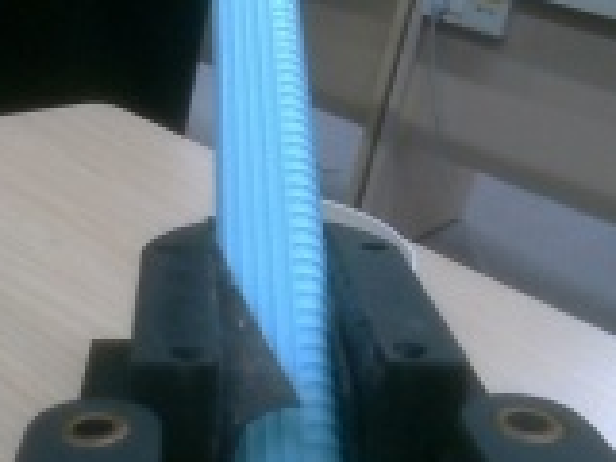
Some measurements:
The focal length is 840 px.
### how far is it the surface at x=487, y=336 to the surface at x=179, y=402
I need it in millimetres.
Approx. 421 mm.

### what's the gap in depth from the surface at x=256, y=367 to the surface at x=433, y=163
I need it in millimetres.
Approx. 1740 mm.

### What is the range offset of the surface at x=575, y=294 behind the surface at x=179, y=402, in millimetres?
Approx. 2139 mm.

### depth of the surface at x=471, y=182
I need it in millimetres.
Approx. 1764 mm.

